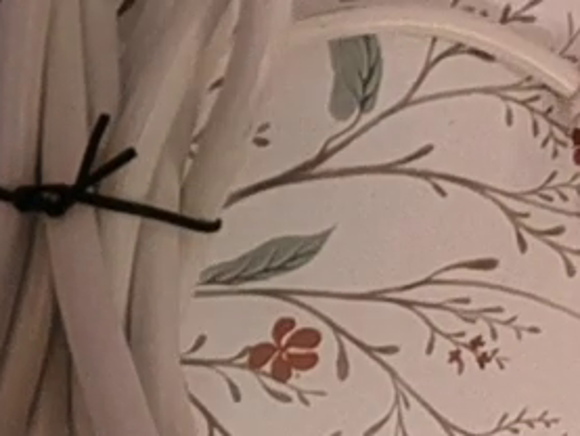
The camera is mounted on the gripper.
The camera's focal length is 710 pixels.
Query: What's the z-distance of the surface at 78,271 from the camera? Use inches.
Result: Its depth is about 3.5 in.
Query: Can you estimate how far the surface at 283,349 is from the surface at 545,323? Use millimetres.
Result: My estimate is 70 mm.
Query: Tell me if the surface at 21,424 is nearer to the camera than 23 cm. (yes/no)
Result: yes
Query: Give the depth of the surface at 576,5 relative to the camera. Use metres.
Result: 0.158 m or so.
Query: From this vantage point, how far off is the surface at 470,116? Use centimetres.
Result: Around 15.7 cm.
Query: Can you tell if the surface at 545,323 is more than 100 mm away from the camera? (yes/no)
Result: yes
